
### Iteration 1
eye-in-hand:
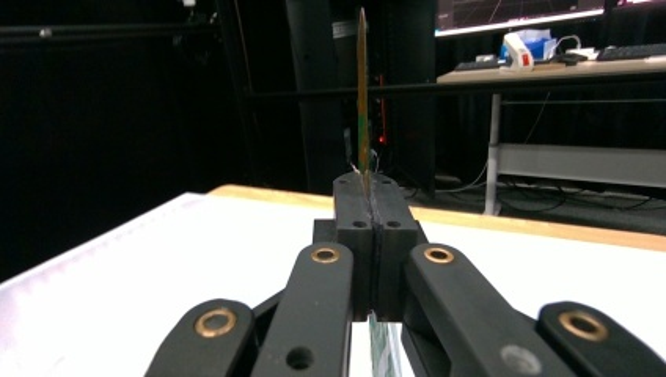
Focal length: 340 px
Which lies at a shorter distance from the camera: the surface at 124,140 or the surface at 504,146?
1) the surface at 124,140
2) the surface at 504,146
1
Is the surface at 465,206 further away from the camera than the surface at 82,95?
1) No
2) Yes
2

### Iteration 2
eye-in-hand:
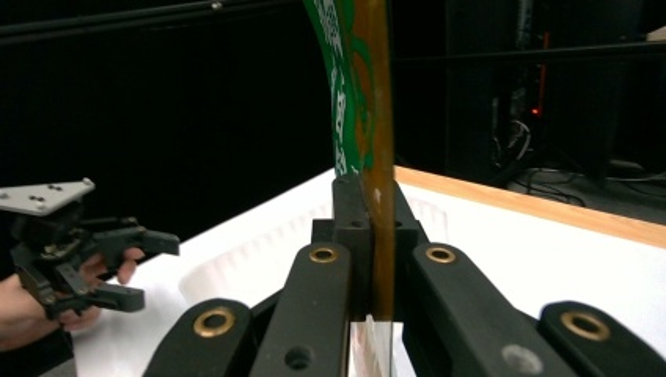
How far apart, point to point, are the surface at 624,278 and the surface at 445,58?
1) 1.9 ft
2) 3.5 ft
2
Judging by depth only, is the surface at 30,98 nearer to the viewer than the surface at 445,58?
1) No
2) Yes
2
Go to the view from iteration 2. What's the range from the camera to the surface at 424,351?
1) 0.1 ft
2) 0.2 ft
2
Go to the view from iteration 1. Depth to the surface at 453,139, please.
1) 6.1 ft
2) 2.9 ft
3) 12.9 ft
1
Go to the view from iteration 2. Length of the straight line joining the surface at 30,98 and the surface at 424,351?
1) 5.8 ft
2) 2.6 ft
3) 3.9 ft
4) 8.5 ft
3
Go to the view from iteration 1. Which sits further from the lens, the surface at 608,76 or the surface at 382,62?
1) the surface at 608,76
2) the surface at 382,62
2
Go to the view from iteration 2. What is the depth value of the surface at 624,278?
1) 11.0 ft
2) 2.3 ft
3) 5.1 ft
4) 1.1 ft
4
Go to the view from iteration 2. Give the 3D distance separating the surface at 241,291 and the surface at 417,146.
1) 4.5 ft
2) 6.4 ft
1
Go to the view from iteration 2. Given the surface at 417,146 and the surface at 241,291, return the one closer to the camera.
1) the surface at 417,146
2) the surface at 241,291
2
